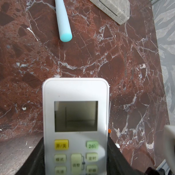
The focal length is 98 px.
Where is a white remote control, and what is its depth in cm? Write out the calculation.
Pixel: (75, 90)
Edges: (43, 126), (108, 126)
Apparent size = 108 - 43 = 65 px
True size ≈ 5.4 cm
Distance from the camera = focal length * true size / apparent size = 98 * 5.4 / 65 = 8.1 cm
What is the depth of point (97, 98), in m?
0.080
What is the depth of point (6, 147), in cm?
15.2
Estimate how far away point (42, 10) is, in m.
0.204
